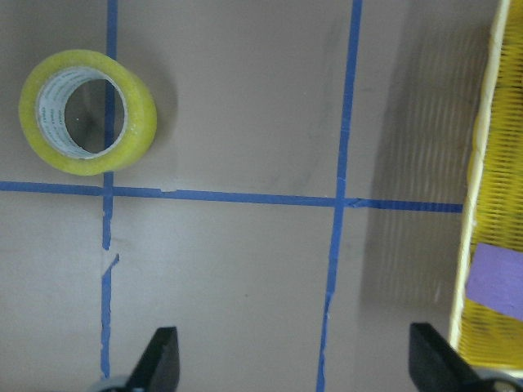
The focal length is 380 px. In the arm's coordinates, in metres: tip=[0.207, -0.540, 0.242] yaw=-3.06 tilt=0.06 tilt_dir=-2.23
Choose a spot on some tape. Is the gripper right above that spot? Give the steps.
Tape: pixel (47, 89)
Going straight down, the gripper lands at: (266, 237)
Offset right in the image ≈ -0.197 m
Offset up in the image ≈ 0.150 m
Image right, in the arm's axes = (cos(yaw), sin(yaw)) = (cos(-3.06), sin(-3.06)) = (-0.997, -0.082)
Image up, in the arm's axes = (-sin(yaw), cos(yaw)) = (0.082, -0.997)
Move = offset right × image right + offset up × image up = -0.197 × (-0.997, -0.082) + 0.150 × (0.082, -0.997) = (0.209, -0.133) m
New position = tip + move = (0.207, -0.540) + (0.209, -0.133) = (0.416, -0.673) m
Distance to move = √(0.209² + (-0.133)²) = 0.248 m
Lined up (within 0.02 m)? 0.248 ≥ 0.02, so no
